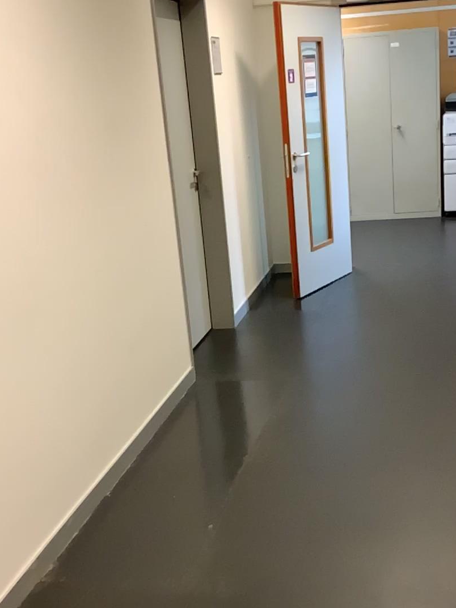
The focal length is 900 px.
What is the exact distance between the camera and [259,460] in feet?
12.4

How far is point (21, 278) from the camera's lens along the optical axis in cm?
299

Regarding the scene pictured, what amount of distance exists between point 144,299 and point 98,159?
78cm

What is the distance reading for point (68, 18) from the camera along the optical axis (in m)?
3.48

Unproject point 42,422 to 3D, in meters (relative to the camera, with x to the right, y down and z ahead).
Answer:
(-0.63, 0.40, 3.10)

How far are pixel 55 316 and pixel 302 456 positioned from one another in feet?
4.02

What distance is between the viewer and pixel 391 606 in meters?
2.62

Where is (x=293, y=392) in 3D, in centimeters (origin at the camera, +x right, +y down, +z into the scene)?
(33, 45, 458)

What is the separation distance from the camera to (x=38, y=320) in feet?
10.2

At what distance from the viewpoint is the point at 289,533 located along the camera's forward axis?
3135 millimetres

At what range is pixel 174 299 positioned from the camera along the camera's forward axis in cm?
480

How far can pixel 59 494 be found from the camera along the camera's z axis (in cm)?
325

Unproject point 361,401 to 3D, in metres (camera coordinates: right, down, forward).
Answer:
(0.65, 0.48, 4.37)

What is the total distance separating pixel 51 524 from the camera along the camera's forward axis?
316 centimetres
